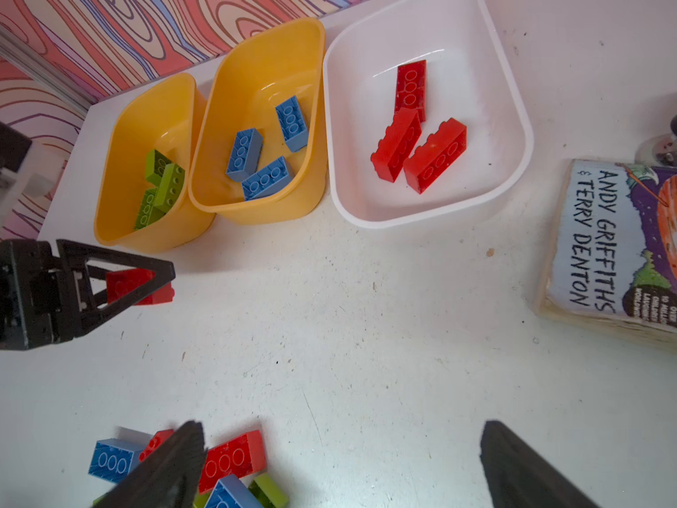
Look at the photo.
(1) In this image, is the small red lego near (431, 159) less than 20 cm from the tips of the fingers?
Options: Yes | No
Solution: No
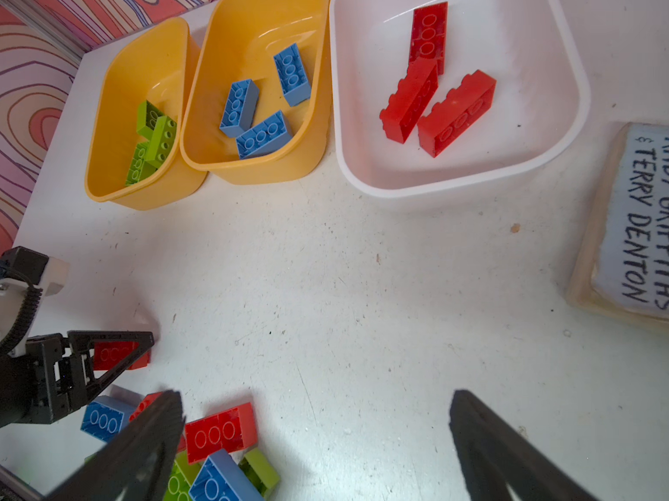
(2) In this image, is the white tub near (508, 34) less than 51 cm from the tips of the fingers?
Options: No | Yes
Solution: Yes
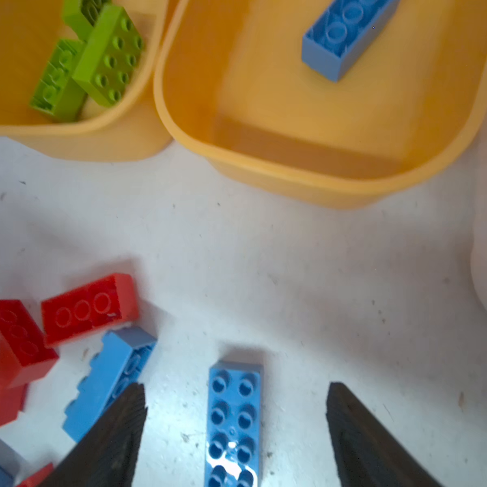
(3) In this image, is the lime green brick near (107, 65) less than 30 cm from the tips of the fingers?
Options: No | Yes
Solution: Yes
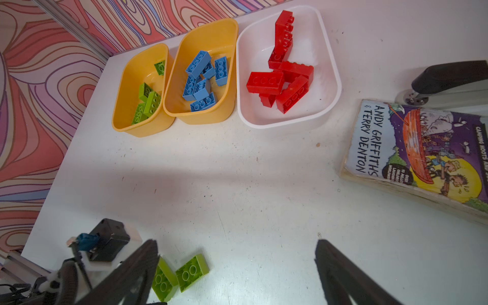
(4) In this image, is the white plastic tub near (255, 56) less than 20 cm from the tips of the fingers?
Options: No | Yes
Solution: No
